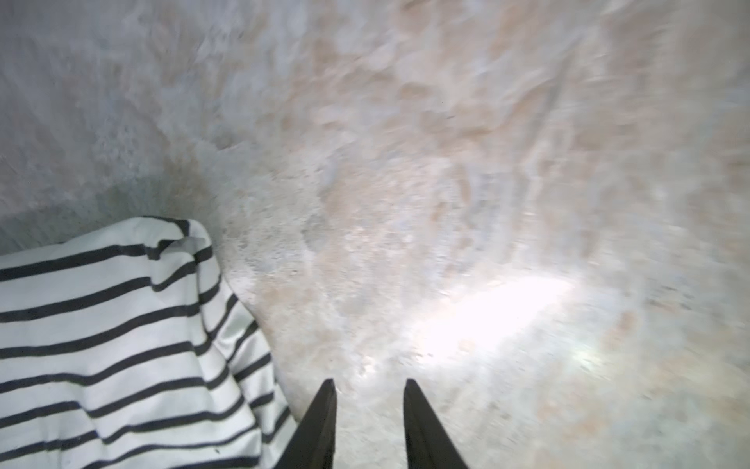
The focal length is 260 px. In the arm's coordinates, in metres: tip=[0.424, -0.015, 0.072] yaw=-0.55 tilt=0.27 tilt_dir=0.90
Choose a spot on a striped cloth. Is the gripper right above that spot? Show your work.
Striped cloth: at (136, 368)
Going straight down, the gripper lands at: (364, 302)
Error right in the picture ≈ -0.127 m
Error up in the picture ≈ -0.025 m
Picture right, in the arm's axes = (cos(yaw), sin(yaw)) = (cos(-0.55), sin(-0.55)) = (0.853, -0.523)
Picture up, in the arm's axes = (-sin(yaw), cos(yaw)) = (0.523, 0.853)
Move = error right × picture right + error up × picture up = -0.127 × (0.853, -0.523) + (-0.025) × (0.523, 0.853) = (-0.121, 0.045) m
New position = tip + move = (0.424, -0.015) + (-0.121, 0.045) = (0.303, 0.030) m
Distance to move = √((-0.121)² + 0.045²) = 0.129 m
Lined up (within 0.02 m)? 0.129 ≥ 0.02, so no
